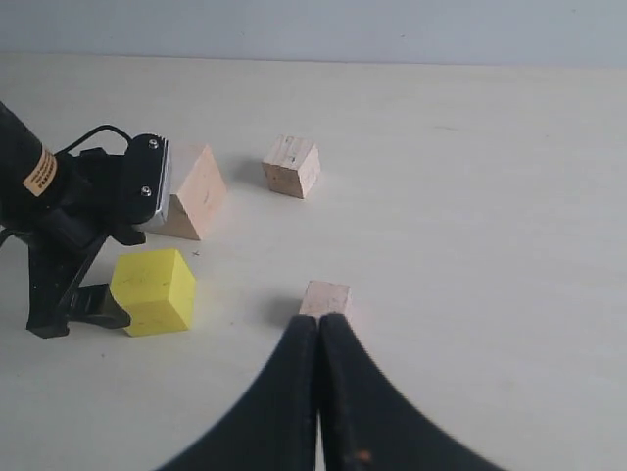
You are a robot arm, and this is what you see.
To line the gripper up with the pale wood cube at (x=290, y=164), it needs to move 2.1 cm to the left.
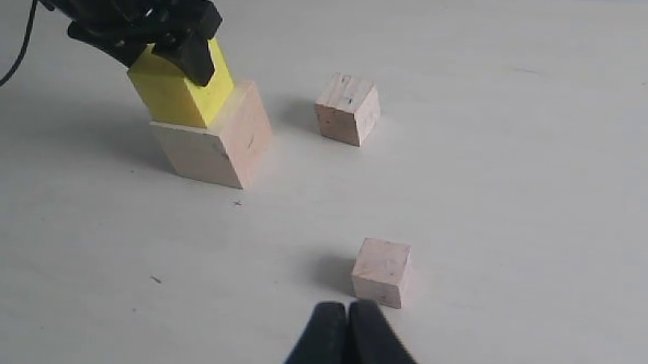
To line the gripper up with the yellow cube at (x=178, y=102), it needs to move 14.3 cm to the left.
